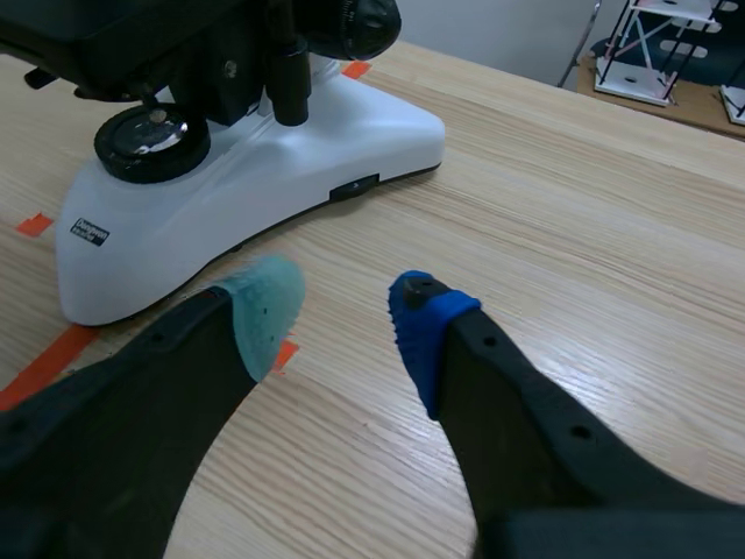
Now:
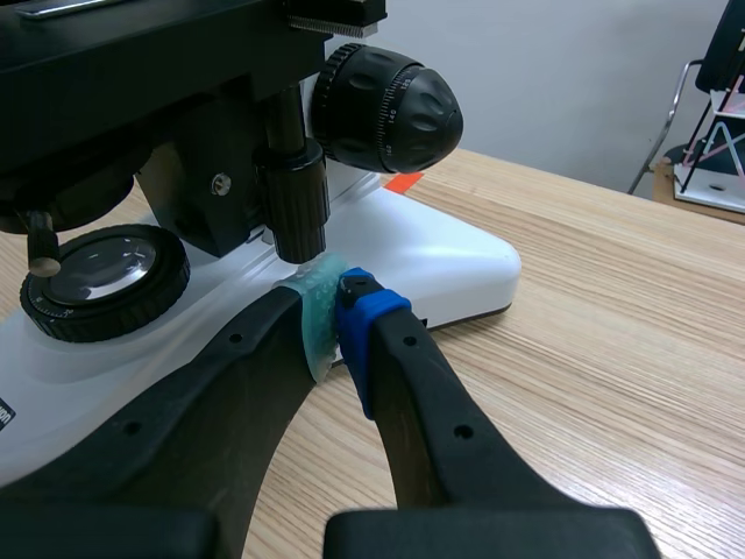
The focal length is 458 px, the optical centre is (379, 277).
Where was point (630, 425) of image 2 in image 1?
[518, 239]
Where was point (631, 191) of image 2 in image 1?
[560, 84]
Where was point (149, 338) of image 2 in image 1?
[190, 181]
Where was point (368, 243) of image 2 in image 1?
[333, 118]
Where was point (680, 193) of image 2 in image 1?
[599, 85]
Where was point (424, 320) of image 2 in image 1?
[376, 175]
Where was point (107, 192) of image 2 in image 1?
[169, 71]
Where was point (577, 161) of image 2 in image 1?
[513, 55]
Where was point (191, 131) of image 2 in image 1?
[210, 27]
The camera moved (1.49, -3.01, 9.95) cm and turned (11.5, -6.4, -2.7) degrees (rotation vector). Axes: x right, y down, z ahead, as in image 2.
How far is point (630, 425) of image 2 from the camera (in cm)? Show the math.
In image 1: (518, 239)
Lens distortion: small
With the camera's turn undone = (518, 239) rotated by (-11.5, 6.4, 2.7) degrees = (577, 340)
Disparity in y = 340 - 425 = -85 px
Pixels from centre = 340 - 277 = 63 px
Depth = (focal length * move down - pixels from centre * move ahead) / disparity = (458 * (-3.01) - 63 * 9.95) / (-85) = (-1378.58 - 626.85) / (-85) = -2005.43 / (-85) = 23.6 cm
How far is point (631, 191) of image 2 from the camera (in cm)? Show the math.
In image 1: (560, 84)
Lens distortion: small
With the camera's turn undone = (560, 84) rotated by (-11.5, 6.4, 2.7) degrees = (616, 188)
Disparity in x = 616 - 631 = -15 px
Pixels from centre = 616 - 379 = 237 px
Depth = (focal length * move right - pixels from centre * move ahead) / disparity = (458 * 1.49 - 237 * 9.95) / (-15) = (682.42 - 2358.15) / (-15) = -1675.73 / (-15) = 111.7 cm
